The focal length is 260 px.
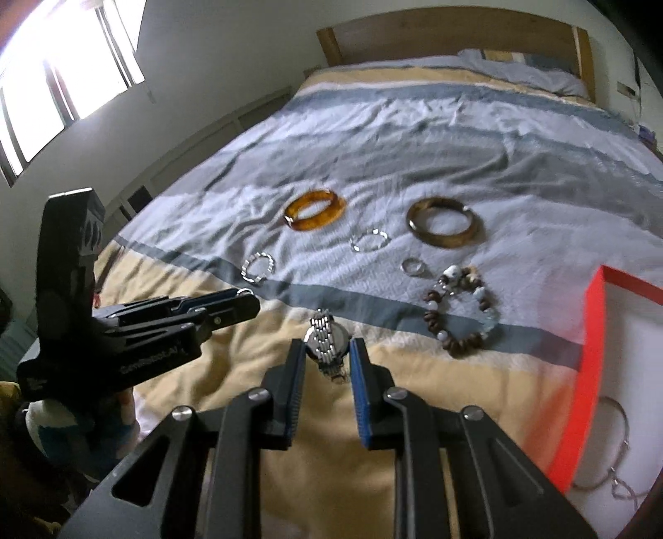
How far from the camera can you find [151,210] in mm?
618

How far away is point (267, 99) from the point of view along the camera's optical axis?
5.101 feet

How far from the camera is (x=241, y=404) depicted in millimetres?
70

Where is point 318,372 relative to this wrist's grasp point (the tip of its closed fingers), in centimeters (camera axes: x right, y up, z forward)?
(-0.7, -3.0, 4.3)

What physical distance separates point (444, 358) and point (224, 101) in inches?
72.18

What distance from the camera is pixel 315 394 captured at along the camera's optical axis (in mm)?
161

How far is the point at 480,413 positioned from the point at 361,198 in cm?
27.7

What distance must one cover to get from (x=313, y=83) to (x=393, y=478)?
5.228 feet

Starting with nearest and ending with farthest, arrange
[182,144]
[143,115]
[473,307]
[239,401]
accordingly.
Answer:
1. [239,401]
2. [473,307]
3. [143,115]
4. [182,144]

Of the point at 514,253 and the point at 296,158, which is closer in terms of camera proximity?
the point at 514,253

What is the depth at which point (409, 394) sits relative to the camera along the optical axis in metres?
0.076

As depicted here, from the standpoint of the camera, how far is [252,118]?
4.968 feet

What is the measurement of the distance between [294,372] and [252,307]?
0.099 m

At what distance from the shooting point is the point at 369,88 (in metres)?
0.908

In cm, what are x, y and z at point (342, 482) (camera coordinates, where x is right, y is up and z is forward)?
(0.9, -12.1, 11.5)

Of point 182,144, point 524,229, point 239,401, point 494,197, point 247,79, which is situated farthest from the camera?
point 247,79

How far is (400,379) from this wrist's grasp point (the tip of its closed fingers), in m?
0.058

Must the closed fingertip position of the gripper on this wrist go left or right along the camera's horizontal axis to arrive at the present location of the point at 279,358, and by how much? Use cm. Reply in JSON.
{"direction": "left", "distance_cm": 4.0}

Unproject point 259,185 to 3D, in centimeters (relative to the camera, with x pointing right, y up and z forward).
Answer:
(-12.5, 17.1, 43.3)

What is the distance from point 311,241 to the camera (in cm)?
27.8

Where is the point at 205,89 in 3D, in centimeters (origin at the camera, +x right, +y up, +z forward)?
(-77.0, 118.8, 113.0)

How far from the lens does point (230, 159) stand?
65.3cm

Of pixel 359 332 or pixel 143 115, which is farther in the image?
pixel 143 115

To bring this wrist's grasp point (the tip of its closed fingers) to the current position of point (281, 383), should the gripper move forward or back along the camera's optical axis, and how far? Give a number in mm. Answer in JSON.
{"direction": "back", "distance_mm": 43}

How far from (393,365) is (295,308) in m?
0.103

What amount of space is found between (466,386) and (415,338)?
52 mm

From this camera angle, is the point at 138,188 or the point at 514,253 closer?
the point at 514,253
